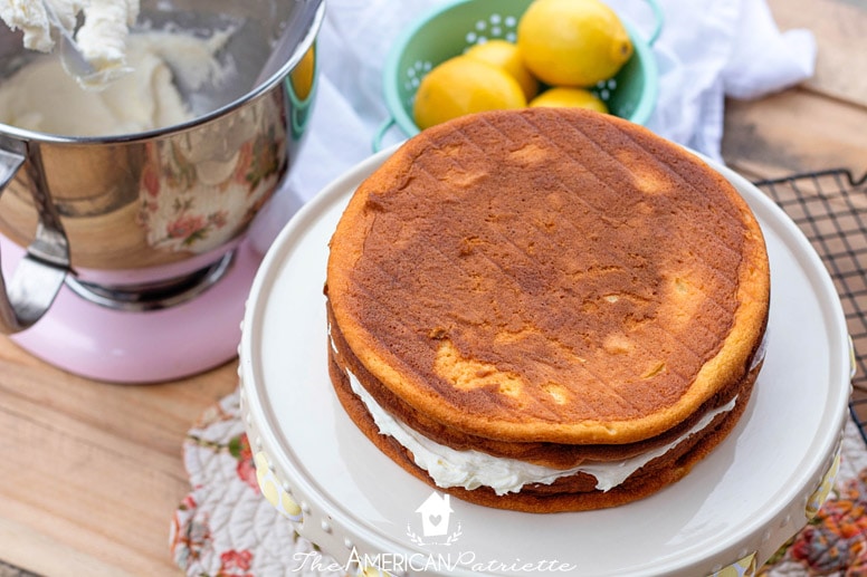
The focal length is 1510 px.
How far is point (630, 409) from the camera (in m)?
0.713
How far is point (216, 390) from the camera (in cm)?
102.5
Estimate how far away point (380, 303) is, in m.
0.756
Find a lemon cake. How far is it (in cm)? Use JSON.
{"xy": [546, 309], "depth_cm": 75.4}
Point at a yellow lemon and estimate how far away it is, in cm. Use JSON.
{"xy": [464, 90], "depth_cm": 103.2}
